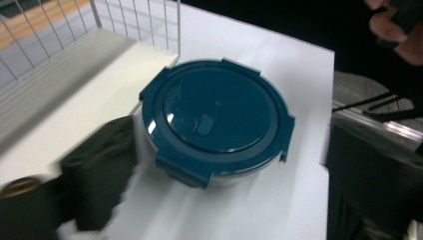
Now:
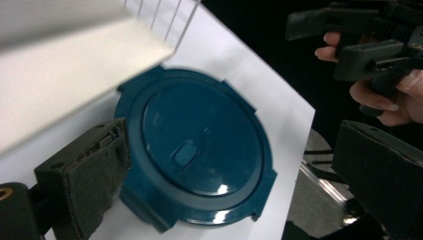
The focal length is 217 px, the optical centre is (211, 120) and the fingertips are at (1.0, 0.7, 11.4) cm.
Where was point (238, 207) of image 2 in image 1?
[265, 151]
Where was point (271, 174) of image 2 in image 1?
[289, 119]
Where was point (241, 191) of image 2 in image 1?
[264, 139]
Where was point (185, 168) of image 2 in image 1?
[208, 136]
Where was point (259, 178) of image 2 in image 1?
[278, 125]
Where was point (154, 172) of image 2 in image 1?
[184, 146]
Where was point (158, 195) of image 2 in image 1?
[192, 161]
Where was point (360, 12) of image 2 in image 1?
out of view
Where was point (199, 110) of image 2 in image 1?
[206, 90]
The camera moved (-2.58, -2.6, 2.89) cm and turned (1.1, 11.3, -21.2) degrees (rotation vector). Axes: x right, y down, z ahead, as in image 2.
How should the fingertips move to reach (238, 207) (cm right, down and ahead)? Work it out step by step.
In image 1: (265, 151)
Lens distortion: small
Corrected for the turn = (265, 151) rotated by (-1.1, -11.3, 21.2) degrees = (207, 164)
Parallax in y = 164 − 207 = -43 px
Pixels from centre = 164 − 120 = 44 px
Depth = (focal length × move down − pixels from centre × move ahead) ÷ parallax = (217 × (-2.6) − 44 × 2.89) ÷ (-43) = (-564.2 − 127.16) ÷ (-43) = -691.36 ÷ (-43) = 16.1 cm
Right of the camera = (x − centre x) × depth ÷ focal length = (238 − 211) × 16.1 ÷ 217 = 2.0 cm
Down from the camera = (y − centre y) × depth ÷ focal length = (207 − 120) × 16.1 ÷ 217 = 6.5 cm
Offset = (right, down, depth) − fingertips = (2.0, 6.5, 16.1) − (1.0, 0.7, 11.4) = (1.0, 5.8, 4.7) cm
Would closing now pinch that exact spot? no
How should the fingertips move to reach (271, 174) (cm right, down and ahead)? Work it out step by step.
In image 1: (289, 119)
Lens distortion: small
Corrected for the turn = (289, 119) rotated by (-1.1, -11.3, 21.2) degrees = (239, 142)
Parallax in x = 239 − 271 = -32 px
Pixels from centre = 239 − 211 = 28 px
Depth = (focal length × move right − pixels from centre × move ahead) ÷ parallax = (217 × (-2.58) − 28 × 2.89) ÷ (-32) = (-559.86 − 80.92) ÷ (-32) = -640.78 ÷ (-32) = 20.0 cm
Right of the camera = (x − centre x) × depth ÷ focal length = (271 − 211) × 20.0 ÷ 217 = 5.5 cm
Down from the camera = (y − centre y) × depth ÷ focal length = (174 − 120) × 20.0 ÷ 217 = 5.0 cm
Offset = (right, down, depth) − fingertips = (5.5, 5.0, 20.0) − (1.0, 0.7, 11.4) = (4.5, 4.3, 8.6) cm
Would closing now pinch that exact spot? no
